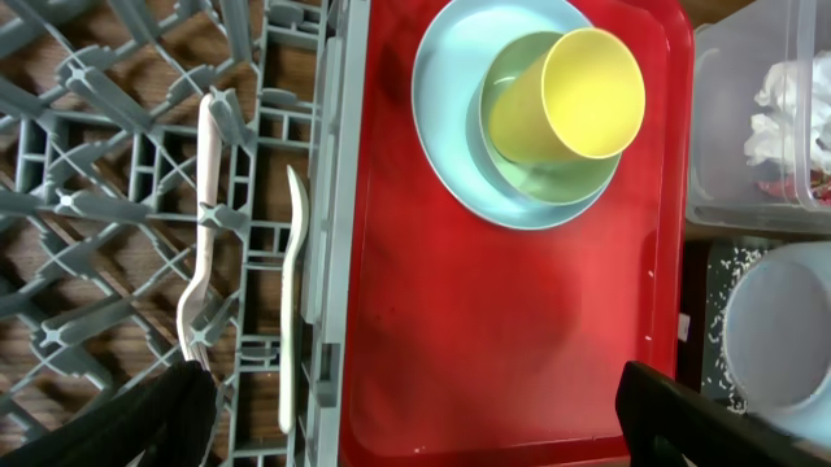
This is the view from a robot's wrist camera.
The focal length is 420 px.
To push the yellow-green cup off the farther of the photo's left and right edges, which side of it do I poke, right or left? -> right
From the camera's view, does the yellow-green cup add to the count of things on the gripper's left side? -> no
